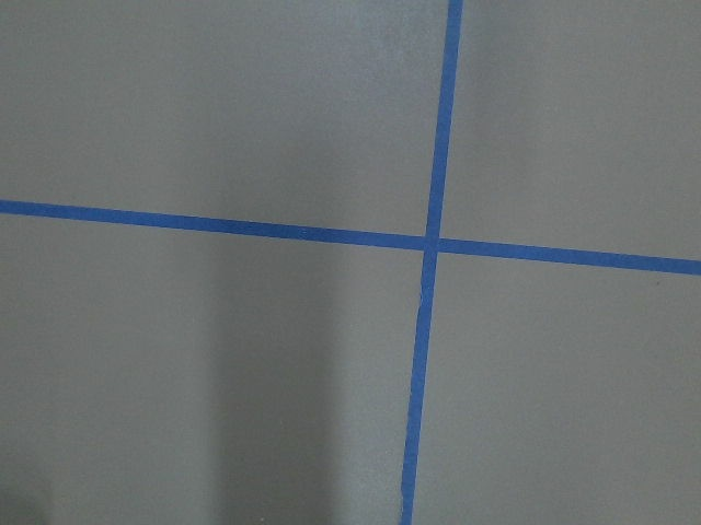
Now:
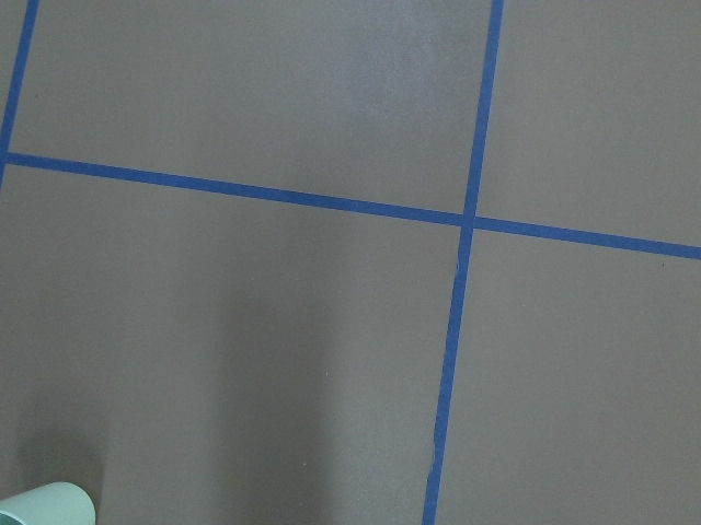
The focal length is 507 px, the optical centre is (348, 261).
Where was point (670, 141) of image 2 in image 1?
[661, 138]
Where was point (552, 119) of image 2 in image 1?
[523, 120]
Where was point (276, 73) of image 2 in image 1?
[208, 85]
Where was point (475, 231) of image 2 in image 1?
[439, 254]
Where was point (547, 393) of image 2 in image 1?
[524, 428]
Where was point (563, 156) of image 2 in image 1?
[537, 163]
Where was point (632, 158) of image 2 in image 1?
[617, 160]
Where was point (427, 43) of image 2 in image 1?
[377, 39]
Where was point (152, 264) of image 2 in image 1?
[89, 307]
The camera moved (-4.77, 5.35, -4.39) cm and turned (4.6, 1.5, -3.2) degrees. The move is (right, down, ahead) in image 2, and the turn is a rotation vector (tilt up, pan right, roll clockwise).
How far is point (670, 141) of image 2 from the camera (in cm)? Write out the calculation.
Match in image 1: (661, 138)
Lens distortion: small
Corrected for the turn = (661, 138) rotated by (-4.6, -1.5, 3.2) degrees = (644, 199)
Parallax in y = 199 − 141 = 58 px
Pixels from centre = 199 − 261 = -62 px
Depth = (focal length × move down − pixels from centre × move ahead) ÷ parallax = (507 × 5.35 − (-62) × (-4.39)) ÷ 58 = (2712.45 − 272.18) ÷ 58 = 2440.27 ÷ 58 = 42.1 cm
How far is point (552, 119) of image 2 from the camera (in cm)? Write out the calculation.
Match in image 1: (523, 120)
Lens distortion: small
Corrected for the turn = (523, 120) rotated by (-4.6, -1.5, 3.2) degrees = (512, 173)
Parallax in y = 173 − 119 = 54 px
Pixels from centre = 173 − 261 = -88 px
Depth = (focal length × move down − pixels from centre × move ahead) ÷ parallax = (507 × 5.35 − (-88) × (-4.39)) ÷ 54 = (2712.45 − 386.32) ÷ 54 = 2326.13 ÷ 54 = 43.1 cm
